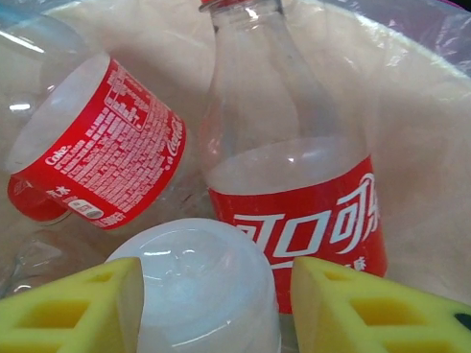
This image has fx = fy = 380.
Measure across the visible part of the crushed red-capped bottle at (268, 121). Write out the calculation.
Actual size: about 5.1 cm
Edge pixels: (199, 143), (334, 101)
Apparent size = sqrt((334 - 199)^2 + (143 - 101)^2) = 141 px
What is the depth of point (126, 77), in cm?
15.0
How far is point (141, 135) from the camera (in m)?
0.14
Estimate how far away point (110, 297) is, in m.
0.07
